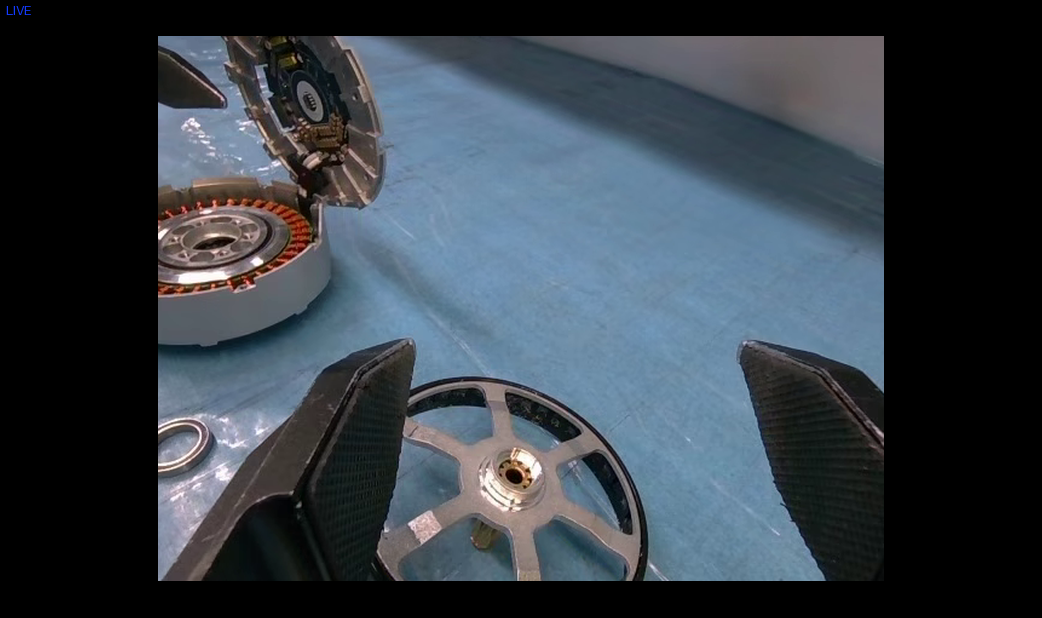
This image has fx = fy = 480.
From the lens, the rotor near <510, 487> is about 12.7 cm away.
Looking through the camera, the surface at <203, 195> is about 22.3 cm away.
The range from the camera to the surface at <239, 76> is 19.6 cm.
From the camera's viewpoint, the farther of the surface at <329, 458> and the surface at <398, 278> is the surface at <398, 278>.
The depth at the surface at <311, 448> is 6.4 cm.
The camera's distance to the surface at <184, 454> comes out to 15.5 cm.
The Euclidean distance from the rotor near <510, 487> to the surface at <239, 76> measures 19.6 cm.
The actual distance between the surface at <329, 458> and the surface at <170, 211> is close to 21.2 cm.
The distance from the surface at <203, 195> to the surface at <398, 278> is 9.9 cm.
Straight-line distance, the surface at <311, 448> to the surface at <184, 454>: 12.6 cm.
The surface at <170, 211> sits 21.5 cm from the camera.
